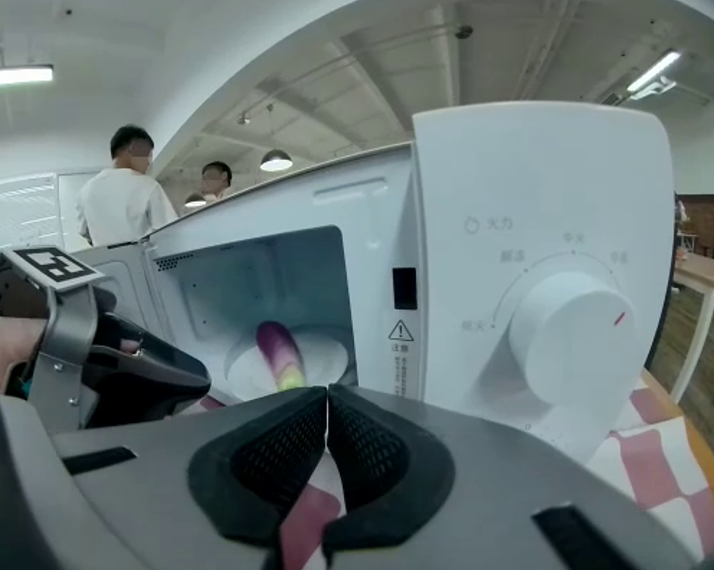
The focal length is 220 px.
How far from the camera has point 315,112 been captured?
360.2cm

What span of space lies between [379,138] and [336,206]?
19.907 ft

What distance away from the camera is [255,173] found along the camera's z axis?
476.8 cm

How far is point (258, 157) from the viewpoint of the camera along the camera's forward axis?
426.5cm

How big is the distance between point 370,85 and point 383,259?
460.9cm

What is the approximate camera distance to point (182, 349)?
25.4cm

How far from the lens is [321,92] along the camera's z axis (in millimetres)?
3072

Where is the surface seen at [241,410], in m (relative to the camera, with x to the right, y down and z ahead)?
(-0.046, 0.052, 0.074)

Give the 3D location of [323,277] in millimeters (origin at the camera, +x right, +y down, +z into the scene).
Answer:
(-66, -15, 420)

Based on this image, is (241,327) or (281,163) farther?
(281,163)

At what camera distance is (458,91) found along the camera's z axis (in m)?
3.101

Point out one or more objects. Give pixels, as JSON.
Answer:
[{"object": "white dial", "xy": [570, 333]}, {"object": "eggplant", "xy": [278, 351]}]

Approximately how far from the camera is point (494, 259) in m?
0.063

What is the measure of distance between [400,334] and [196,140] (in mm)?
4973

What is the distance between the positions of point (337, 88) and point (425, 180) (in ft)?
14.993

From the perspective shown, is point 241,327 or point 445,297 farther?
point 241,327

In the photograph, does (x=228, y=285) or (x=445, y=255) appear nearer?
(x=445, y=255)

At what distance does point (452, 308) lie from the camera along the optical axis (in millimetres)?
72
